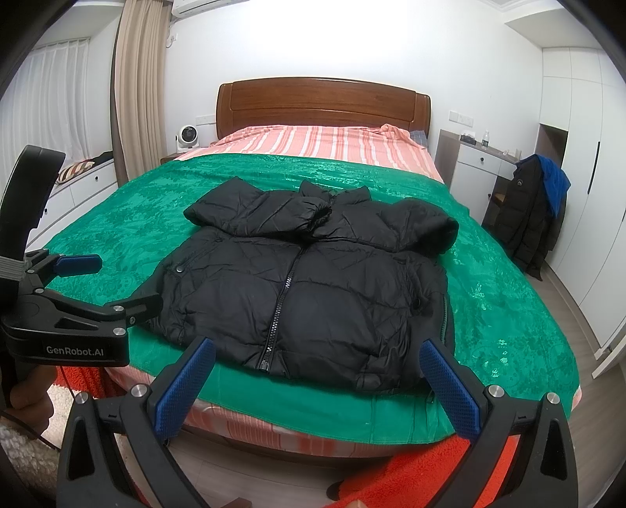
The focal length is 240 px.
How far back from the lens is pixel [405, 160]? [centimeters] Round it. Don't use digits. one hundred forty-six centimetres
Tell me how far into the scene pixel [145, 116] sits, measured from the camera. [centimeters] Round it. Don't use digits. one hundred sixty-eight centimetres
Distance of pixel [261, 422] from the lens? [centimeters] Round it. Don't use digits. twenty-six centimetres
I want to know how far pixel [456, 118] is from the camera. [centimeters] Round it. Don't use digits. one hundred sixty-five centimetres
